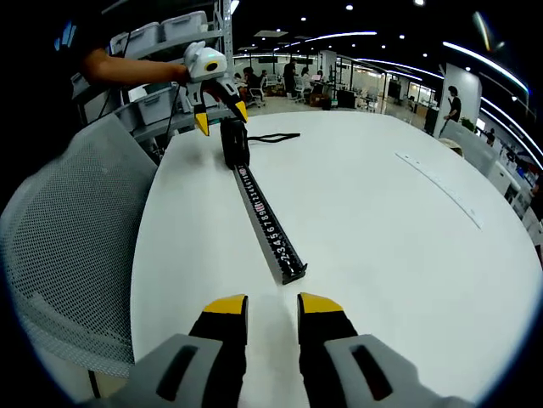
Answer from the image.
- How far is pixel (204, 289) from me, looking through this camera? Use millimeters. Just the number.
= 156
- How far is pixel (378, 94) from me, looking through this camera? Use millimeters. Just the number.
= 4151
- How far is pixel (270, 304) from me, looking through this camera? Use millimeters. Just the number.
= 146
